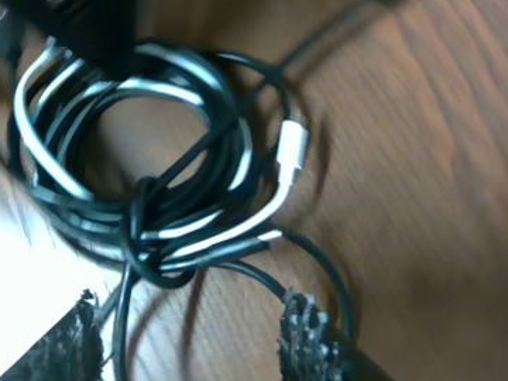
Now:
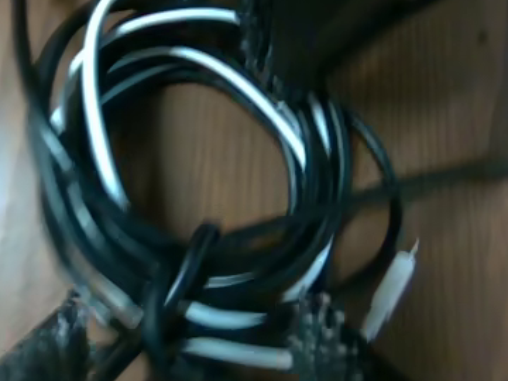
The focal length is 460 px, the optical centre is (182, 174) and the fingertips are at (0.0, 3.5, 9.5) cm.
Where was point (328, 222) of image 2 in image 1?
[228, 131]
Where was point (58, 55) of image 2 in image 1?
[16, 142]
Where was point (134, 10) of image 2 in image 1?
[43, 87]
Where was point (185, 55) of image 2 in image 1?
[92, 92]
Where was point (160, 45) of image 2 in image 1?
[75, 96]
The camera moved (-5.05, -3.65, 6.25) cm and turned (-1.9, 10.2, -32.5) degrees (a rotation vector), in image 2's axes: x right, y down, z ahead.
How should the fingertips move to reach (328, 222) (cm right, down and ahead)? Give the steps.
In image 1: (228, 131)
Lens distortion: small
Corrected for the turn = (228, 131) rotated by (1.9, -10.2, 32.5) degrees = (170, 125)
Shift in x = 170 - 328 = -158 px
Pixels from centre = 170 - 182 = -12 px
Depth = (focal length * move right - pixels from centre * move ahead) / shift = (460 * (-5.05) - (-12) * 6.25) / (-158) = (-2323 - (-75)) / (-158) = -2248 / (-158) = 14.2 cm
Right of the camera = (x - centre x) * depth / focal length = (328 - 182) * 14.2 / 460 = 4.5 cm
Down from the camera = (y - centre y) * depth / focal length = (222 - 174) * 14.2 / 460 = 1.5 cm
Offset = (right, down, depth) - fingertips = (4.5, 1.5, 14.2) - (0.0, 3.5, 9.5) = (4.5, -2.0, 4.7) cm
Between the fingers? no
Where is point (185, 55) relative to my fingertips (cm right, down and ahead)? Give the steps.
In image 1: (92, 92)
Lens distortion: small
Corrected for the turn = (92, 92) rotated by (1.9, -10.2, 32.5) degrees = (73, 12)
Shift in x = 73 - 185 = -112 px
Pixels from centre = 73 - 182 = -109 px
Depth = (focal length * move right - pixels from centre * move ahead) / shift = (460 * (-5.05) - (-109) * 6.25) / (-112) = (-2323 - (-681.25)) / (-112) = -1641.75 / (-112) = 14.7 cm
Right of the camera = (x - centre x) * depth / focal length = (185 - 182) * 14.7 / 460 = 0.1 cm
Down from the camera = (y - centre y) * depth / focal length = (55 - 174) * 14.7 / 460 = -3.8 cm
Offset = (right, down, depth) - fingertips = (0.1, -3.8, 14.7) - (0.0, 3.5, 9.5) = (0.1, -7.3, 5.2) cm
Between the fingers? no
